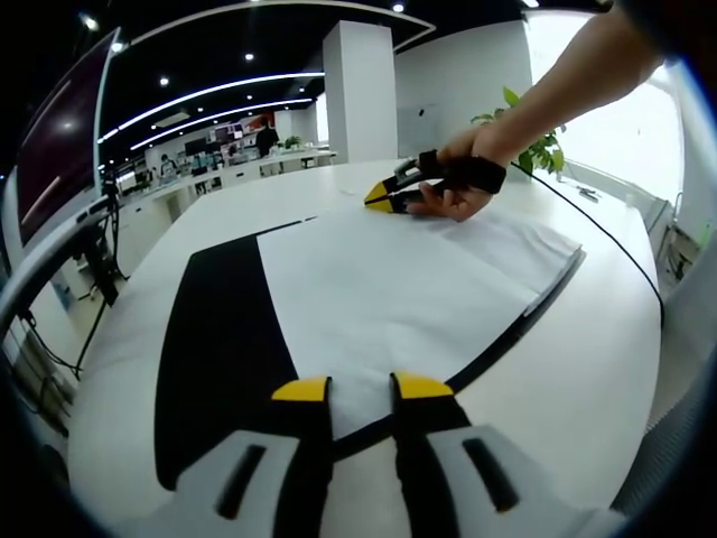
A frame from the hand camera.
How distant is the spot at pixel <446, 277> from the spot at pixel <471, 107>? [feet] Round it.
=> Roughly 10 ft in a straight line.
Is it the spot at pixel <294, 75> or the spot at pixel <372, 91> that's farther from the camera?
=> The spot at pixel <294, 75> is further away.
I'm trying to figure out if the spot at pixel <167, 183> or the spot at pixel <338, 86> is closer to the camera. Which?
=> The spot at pixel <338, 86>, it seems.
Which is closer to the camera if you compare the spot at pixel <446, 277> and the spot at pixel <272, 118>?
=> the spot at pixel <446, 277>
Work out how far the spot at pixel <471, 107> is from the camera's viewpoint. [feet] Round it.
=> Looks like 7 ft.
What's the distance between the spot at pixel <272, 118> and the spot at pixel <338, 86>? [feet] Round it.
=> It comes to 14 ft.
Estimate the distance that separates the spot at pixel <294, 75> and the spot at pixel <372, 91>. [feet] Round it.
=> About 9 ft.
